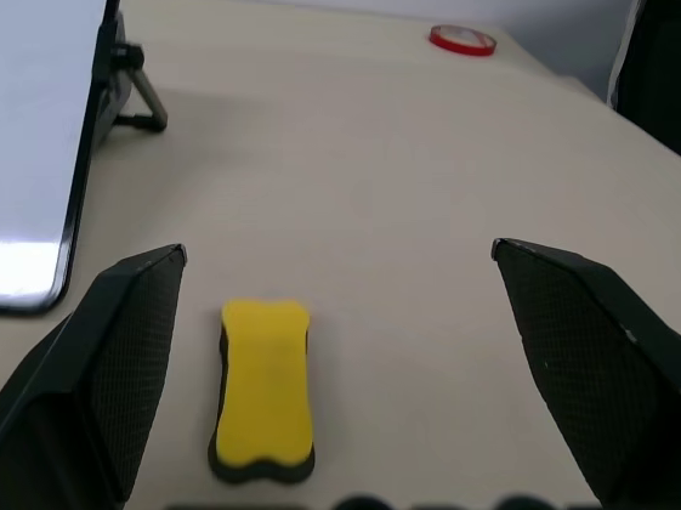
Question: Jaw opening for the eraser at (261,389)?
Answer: Around 0.03 m

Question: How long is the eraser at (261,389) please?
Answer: Around 0.07 m

